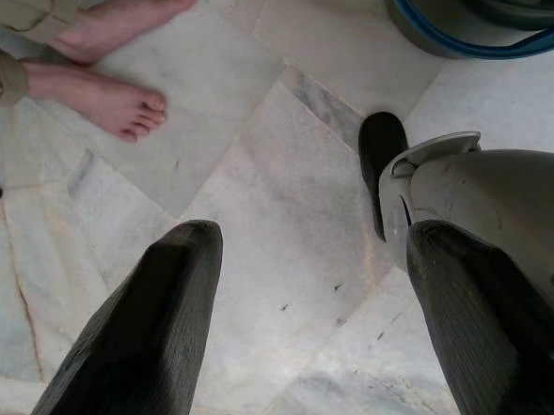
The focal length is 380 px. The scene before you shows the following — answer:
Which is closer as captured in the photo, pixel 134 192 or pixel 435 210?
pixel 435 210

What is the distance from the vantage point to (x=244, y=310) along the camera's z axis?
66.7 cm

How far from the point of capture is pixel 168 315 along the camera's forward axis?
62 mm

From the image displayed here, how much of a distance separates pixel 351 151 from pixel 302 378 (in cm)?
40.4

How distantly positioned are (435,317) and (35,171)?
2.661 ft

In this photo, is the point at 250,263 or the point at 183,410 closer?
the point at 183,410

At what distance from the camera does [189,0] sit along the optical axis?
605mm

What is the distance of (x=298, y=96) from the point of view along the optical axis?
1.963 feet

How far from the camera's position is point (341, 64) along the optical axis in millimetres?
580

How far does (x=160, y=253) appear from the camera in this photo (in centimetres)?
7.6

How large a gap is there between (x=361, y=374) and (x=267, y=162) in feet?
1.283

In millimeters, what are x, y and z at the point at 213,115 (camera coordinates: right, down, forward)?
(-104, -152, 629)

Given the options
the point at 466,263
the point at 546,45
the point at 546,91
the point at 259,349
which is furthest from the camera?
the point at 259,349

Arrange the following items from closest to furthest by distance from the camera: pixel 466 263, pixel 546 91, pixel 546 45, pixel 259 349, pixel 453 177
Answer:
pixel 466 263
pixel 453 177
pixel 546 45
pixel 546 91
pixel 259 349

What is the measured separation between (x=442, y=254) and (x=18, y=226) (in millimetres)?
867

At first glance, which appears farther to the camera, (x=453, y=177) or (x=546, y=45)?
(x=546, y=45)

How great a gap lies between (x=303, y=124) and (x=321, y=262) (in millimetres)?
226

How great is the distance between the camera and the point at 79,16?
543 mm

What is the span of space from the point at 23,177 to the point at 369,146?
0.647 m

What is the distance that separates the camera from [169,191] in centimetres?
66.4

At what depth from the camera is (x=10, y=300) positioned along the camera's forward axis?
30.96 inches

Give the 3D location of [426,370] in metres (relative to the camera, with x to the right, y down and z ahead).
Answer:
(0.245, 0.267, 0.613)

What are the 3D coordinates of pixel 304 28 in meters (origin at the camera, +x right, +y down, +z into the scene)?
(0.042, -0.278, 0.584)
